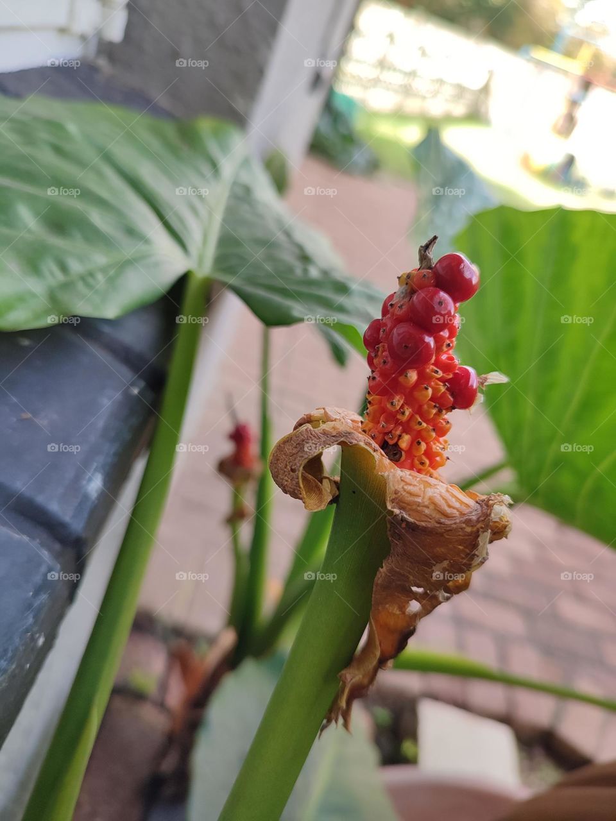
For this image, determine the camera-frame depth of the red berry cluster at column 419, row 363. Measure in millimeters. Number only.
341
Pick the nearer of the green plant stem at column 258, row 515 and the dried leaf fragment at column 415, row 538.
dried leaf fragment
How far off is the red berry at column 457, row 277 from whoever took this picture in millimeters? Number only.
337
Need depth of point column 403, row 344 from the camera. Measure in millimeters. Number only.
337
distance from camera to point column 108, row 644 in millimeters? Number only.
462
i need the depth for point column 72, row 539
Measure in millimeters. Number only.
444
